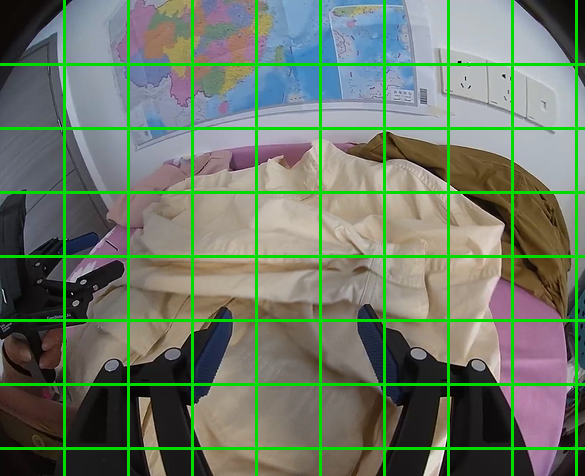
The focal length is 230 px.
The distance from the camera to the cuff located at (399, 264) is 20 cm.
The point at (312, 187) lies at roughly 32 cm from the camera.
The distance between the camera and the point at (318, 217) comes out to 22 cm.
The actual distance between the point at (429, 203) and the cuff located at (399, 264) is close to 9 cm.
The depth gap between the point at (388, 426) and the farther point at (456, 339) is 3 cm.
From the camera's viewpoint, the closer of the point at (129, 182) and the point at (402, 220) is the point at (402, 220).
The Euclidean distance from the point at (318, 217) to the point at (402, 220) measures 10 cm.
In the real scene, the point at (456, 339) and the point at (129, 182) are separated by 123 cm, point to point.
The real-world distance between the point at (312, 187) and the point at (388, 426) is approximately 30 cm.
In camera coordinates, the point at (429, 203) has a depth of 23 cm.
